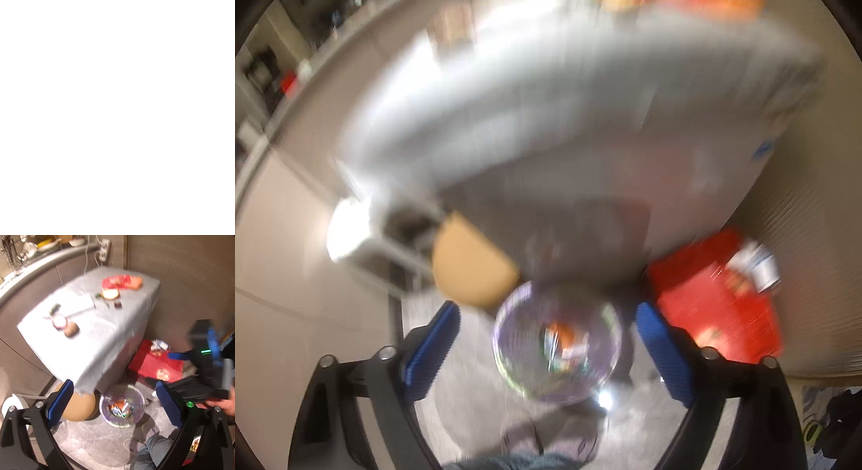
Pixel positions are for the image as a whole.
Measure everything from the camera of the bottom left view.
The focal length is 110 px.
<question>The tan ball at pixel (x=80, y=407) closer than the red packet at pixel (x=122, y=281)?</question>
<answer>No.</answer>
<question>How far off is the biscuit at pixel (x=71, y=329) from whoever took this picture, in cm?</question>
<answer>~26.3 centimeters.</answer>
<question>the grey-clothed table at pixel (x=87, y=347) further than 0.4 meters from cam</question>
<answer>No.</answer>
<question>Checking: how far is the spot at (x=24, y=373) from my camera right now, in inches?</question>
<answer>~21.1 inches.</answer>
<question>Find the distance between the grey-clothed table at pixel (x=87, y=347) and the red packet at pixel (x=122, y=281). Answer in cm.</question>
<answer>~30.1 centimeters.</answer>
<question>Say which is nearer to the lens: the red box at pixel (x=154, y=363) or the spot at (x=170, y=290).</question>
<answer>The spot at (x=170, y=290).</answer>
